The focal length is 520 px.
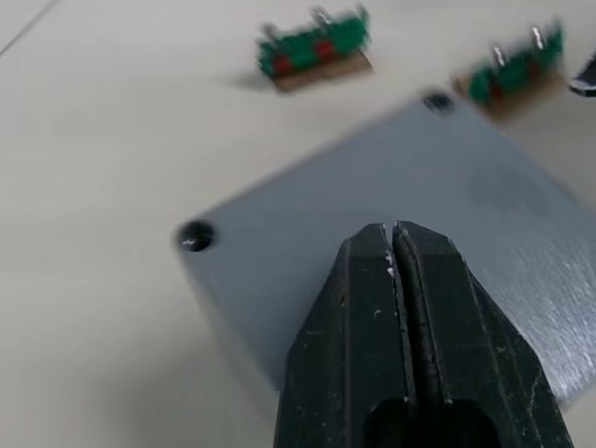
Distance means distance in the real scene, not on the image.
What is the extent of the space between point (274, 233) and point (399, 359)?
51 mm

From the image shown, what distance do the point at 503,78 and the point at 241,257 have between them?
0.468 ft

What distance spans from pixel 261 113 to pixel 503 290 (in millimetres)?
130

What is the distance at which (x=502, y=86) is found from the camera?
0.198 meters

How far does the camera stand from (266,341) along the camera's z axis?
98 millimetres

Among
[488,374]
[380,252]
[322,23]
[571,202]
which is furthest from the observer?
[322,23]

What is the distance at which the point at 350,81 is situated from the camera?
0.216m

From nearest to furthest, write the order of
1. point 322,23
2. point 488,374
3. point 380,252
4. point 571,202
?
point 488,374, point 380,252, point 571,202, point 322,23

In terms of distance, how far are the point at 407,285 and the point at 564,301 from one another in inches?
1.71

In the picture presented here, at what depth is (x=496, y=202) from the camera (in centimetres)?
11.0

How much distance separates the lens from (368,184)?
0.116 metres

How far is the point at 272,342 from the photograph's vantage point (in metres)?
0.097

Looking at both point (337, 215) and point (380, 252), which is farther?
point (337, 215)

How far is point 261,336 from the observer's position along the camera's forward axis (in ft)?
0.323

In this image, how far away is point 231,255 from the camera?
107 mm

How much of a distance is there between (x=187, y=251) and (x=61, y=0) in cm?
19.7

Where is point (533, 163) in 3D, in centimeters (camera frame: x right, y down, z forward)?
(5.5, -1.4, 11.6)

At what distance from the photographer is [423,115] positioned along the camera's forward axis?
12.3 centimetres

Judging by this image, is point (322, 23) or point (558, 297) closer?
point (558, 297)

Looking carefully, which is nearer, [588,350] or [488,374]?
[488,374]

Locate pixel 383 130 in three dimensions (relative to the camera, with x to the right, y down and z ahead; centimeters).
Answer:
(2.1, -2.2, 12.3)

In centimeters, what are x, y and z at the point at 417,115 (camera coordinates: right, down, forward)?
(2.9, -2.6, 12.4)

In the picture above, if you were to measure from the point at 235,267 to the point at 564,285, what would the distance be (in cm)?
6.6
